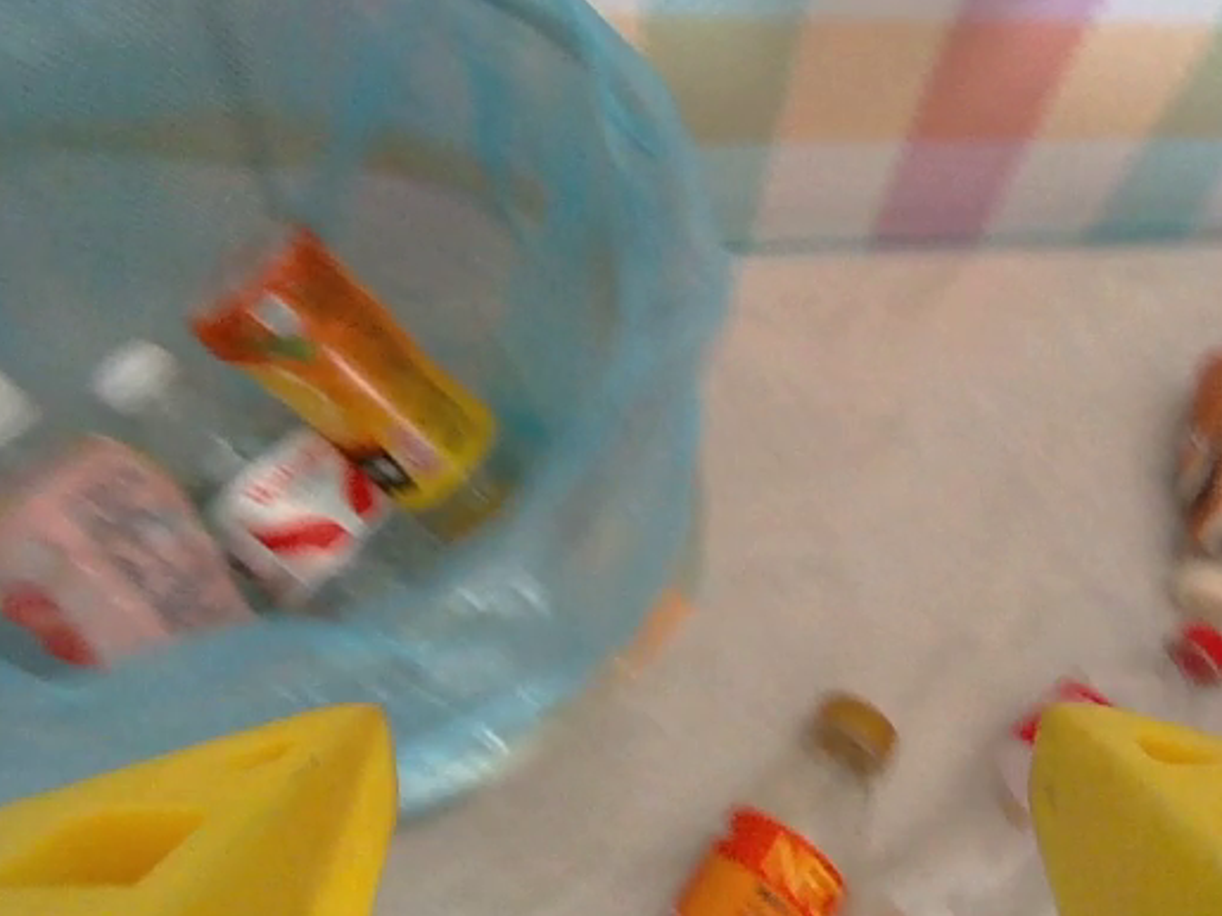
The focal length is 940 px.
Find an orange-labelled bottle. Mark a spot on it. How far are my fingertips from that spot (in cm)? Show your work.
Where the fingertips would meet: pixel (713, 754), depth ~ 9.3 cm
Orange-labelled bottle: pixel (758, 907), depth ~ 36.1 cm
Forward = object depth - fingertip depth = 36.1 - 9.3 = 26.8 cm
Right of the fingertips ~ 2.0 cm
Down from the fingertips ~ 16.2 cm
Straight-line distance = sqrt(forward**2 + right**2 + down**2) = sqrt(26.8**2 + 2.0**2 + 16.2**2) = 31.4 cm
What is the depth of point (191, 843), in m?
0.065
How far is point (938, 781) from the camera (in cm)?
45.5
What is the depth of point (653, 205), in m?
0.248
